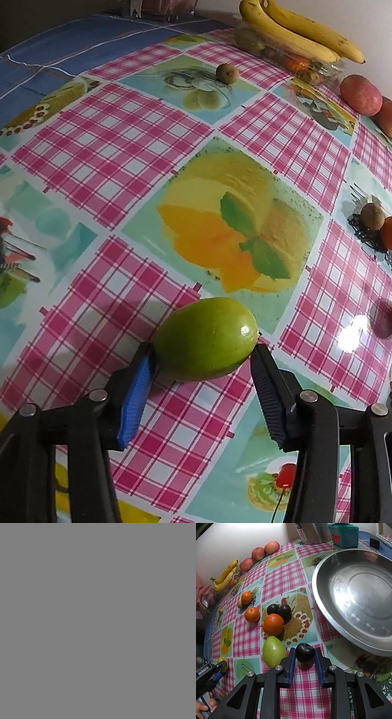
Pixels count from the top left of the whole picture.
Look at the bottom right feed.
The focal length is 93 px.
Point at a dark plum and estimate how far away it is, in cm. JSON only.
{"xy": [305, 652], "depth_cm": 11.7}
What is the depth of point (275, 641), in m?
0.13
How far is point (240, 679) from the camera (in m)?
0.16
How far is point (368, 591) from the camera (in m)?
0.14
